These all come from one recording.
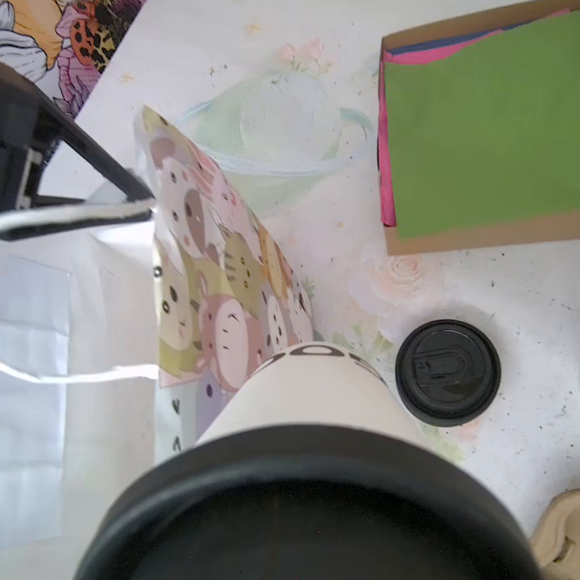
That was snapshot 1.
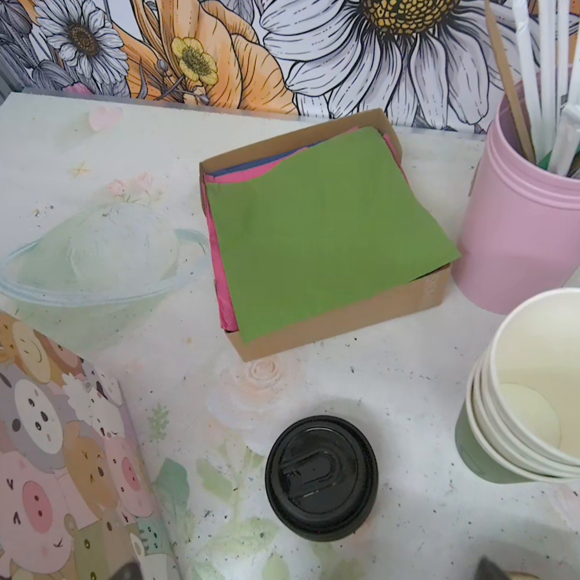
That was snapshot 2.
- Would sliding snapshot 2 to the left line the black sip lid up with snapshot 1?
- no
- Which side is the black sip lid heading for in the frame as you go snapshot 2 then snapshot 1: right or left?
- right
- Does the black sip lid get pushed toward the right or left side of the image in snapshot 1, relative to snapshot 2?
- right
